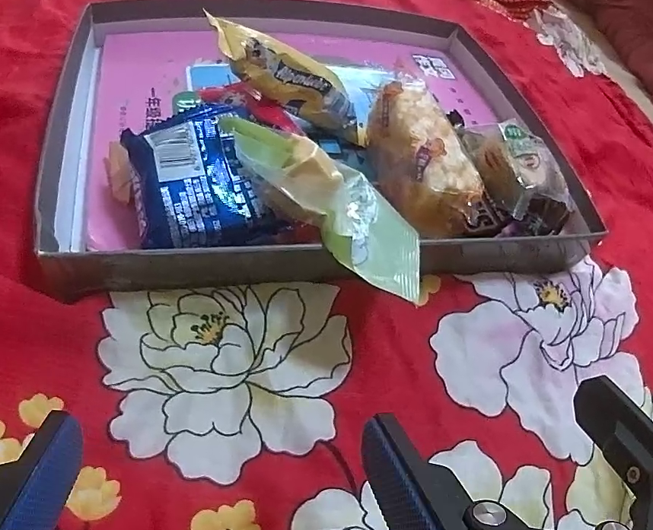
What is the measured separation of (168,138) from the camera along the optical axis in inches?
7.25

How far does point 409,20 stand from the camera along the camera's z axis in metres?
0.351

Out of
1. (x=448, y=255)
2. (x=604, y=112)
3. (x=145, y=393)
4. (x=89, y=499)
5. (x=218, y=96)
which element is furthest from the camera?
(x=604, y=112)

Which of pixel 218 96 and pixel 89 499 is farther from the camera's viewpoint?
pixel 218 96

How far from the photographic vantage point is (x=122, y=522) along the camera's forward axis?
131 millimetres

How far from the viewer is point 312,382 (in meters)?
0.189

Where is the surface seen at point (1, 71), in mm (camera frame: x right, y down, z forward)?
(-201, -132, 231)

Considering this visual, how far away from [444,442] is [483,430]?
2.2 cm

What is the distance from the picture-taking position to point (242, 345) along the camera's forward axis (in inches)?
7.44

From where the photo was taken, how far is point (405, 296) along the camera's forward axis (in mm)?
173

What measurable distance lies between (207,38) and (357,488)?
301 mm

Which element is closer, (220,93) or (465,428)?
(465,428)

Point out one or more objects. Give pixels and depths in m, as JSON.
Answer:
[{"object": "shallow grey box", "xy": [73, 139], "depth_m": 0.215}, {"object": "green-labelled pastry", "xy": [526, 166], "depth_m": 0.220}, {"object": "pale green packet", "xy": [342, 215], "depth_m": 0.188}, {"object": "blue packet", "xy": [194, 188], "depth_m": 0.188}, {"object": "orange cake", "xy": [427, 170], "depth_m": 0.210}, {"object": "yellow bar", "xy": [281, 75], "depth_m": 0.221}]

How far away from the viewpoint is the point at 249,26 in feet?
1.046

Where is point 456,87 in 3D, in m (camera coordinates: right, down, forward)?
(0.108, -0.139, 0.345)

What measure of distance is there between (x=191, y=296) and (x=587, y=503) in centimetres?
21.4

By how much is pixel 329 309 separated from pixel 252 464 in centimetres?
7.6

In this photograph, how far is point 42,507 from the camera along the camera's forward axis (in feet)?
0.241
